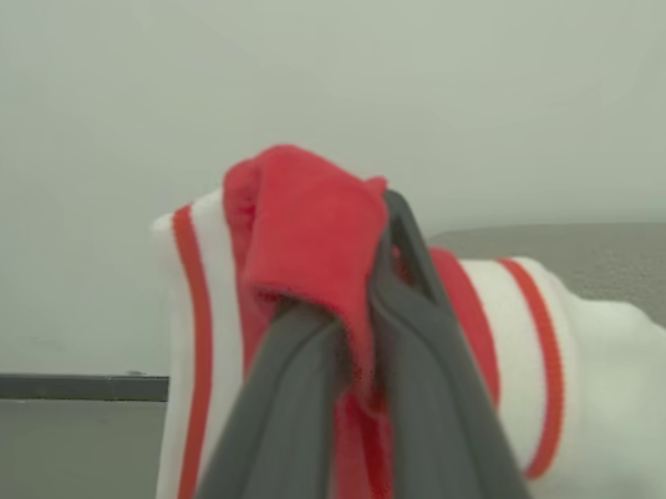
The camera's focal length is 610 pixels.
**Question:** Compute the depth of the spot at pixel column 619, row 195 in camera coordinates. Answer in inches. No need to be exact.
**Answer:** roughly 23 in

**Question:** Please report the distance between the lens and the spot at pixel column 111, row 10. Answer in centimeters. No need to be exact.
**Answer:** roughly 53 cm

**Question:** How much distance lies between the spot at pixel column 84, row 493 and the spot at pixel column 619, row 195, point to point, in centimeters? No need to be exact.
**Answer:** roughly 69 cm

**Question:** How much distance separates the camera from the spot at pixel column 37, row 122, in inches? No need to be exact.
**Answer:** roughly 24 in

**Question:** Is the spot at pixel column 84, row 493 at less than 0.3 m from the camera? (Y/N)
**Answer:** N

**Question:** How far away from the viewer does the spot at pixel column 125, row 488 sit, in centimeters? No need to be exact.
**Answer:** roughly 77 cm

